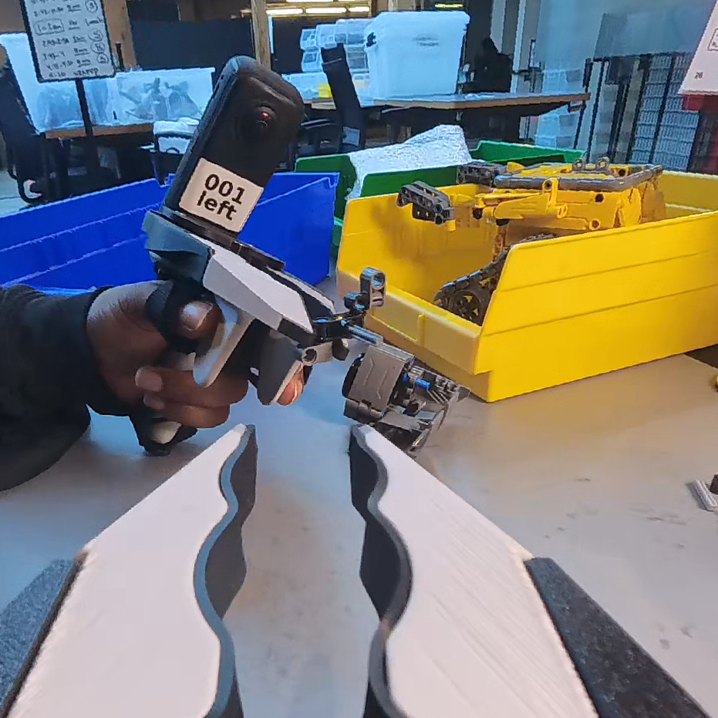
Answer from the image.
the blue bin located at 76,242 or the point at 338,481 farther away ... the blue bin located at 76,242
depth reading for the point at 641,106 ... 552 cm
camera depth of the point at 62,97 ... 265 cm
